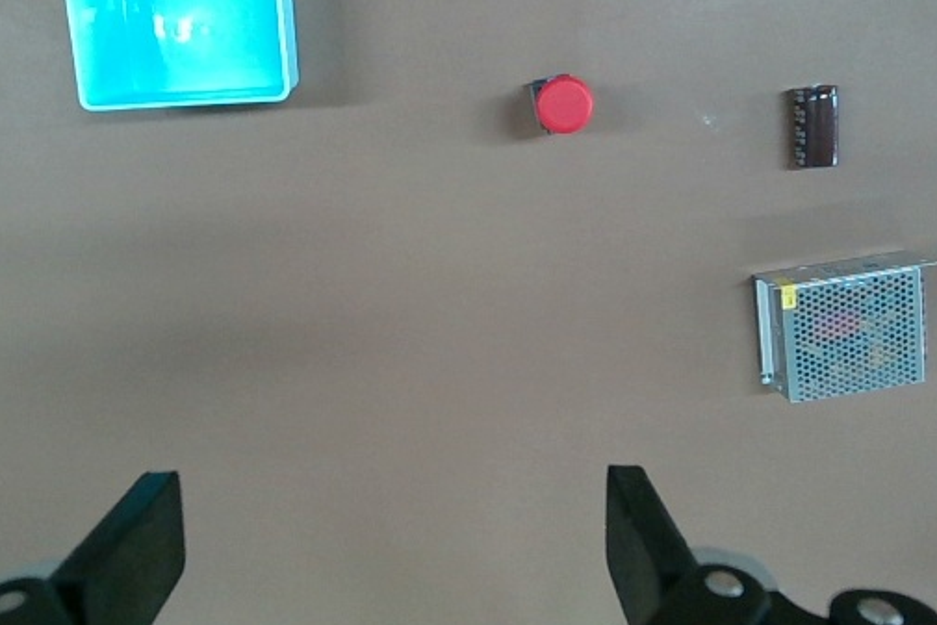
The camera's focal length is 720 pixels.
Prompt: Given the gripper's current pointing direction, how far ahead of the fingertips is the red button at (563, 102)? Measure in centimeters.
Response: About 33.4 centimeters along the axis.

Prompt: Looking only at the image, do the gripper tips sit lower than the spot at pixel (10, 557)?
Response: No.

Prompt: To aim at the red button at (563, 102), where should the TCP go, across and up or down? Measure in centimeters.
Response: It needs 9.0 centimeters to the right and 10.9 centimeters up.

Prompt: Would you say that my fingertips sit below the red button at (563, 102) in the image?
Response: Yes.

